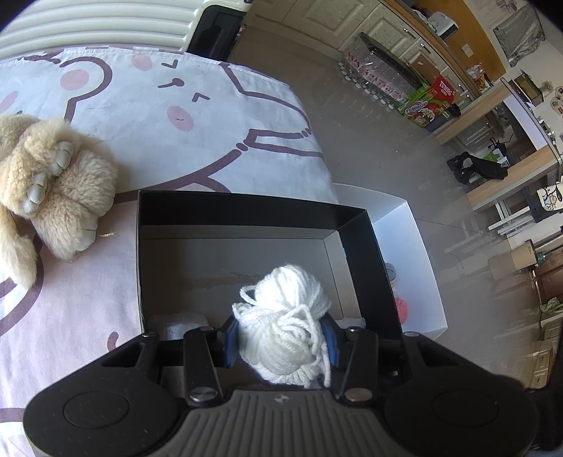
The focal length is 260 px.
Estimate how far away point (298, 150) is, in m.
0.337
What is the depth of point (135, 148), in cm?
21.9
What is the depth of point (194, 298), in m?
0.200
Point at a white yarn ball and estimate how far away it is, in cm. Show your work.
Position in the image: (282, 343)
Endpoints: (239, 326), (320, 326)
Size in the image = 320 - 239 = 81 px
True size: about 4.0 cm
Depth = focal length * true size / size in the image = 260 * 4.0 / 81 = 12.8 cm
